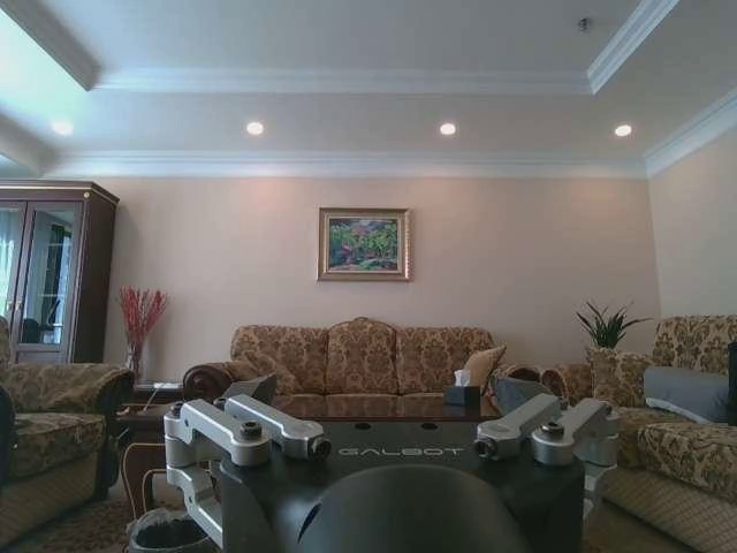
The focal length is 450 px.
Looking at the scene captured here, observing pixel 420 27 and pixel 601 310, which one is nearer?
pixel 420 27

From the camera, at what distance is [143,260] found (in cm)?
384.7

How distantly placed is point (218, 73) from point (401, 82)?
1.244 meters

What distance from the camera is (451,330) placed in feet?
11.523

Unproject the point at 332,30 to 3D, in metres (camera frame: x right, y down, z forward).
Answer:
(-0.175, -1.481, 2.642)

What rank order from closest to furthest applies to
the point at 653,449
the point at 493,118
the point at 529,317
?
the point at 653,449
the point at 493,118
the point at 529,317

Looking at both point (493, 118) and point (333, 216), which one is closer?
point (493, 118)

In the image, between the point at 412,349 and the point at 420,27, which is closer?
the point at 420,27

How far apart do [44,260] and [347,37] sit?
9.274 feet

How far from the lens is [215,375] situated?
2.826m

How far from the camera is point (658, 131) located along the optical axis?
3.591 m

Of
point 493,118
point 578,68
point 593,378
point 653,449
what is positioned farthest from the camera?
point 493,118

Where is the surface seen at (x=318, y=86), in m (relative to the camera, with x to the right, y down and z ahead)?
(-0.295, -1.315, 3.041)

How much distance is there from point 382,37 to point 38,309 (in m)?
3.188

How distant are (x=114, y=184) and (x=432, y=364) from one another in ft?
10.326

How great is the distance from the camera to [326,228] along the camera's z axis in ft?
12.817

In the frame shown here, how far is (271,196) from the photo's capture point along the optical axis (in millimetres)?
3959

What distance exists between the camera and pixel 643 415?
78.36 inches

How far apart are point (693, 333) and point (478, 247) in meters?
1.787

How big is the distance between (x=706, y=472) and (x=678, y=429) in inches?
9.22

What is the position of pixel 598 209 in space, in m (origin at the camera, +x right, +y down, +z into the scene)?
(2.102, -0.637, 3.971)

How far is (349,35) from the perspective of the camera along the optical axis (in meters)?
2.687

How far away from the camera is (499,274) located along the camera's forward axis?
386.2 centimetres
